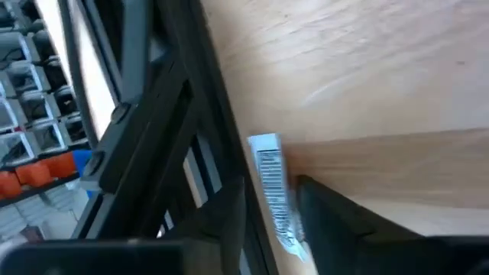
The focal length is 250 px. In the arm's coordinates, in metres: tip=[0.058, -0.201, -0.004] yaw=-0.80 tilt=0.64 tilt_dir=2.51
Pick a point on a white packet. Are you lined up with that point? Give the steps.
White packet: at (272, 183)
Going straight down, the gripper lands at: (269, 183)
Error right in the image ≈ 0.003 m
Error up in the image ≈ 0.004 m
Image right, in the arm's axes = (cos(yaw), sin(yaw)) = (cos(-0.80), sin(-0.80)) = (0.697, -0.717)
Image up, in the arm's axes = (-sin(yaw), cos(yaw)) = (0.717, 0.697)
Move = error right * image right + error up * image up = 0.003 * (0.697, -0.717) + 0.004 * (0.717, 0.697) = (0.005, 0.001) m
Target = tip + move = (0.058, -0.201) + (0.005, 0.001) = (0.063, -0.200) m
Distance to move = sqrt(0.005^2 + 0.001^2) = 0.005 m
Lined up (within 0.02 m)? 0.005 < 0.02, so yes
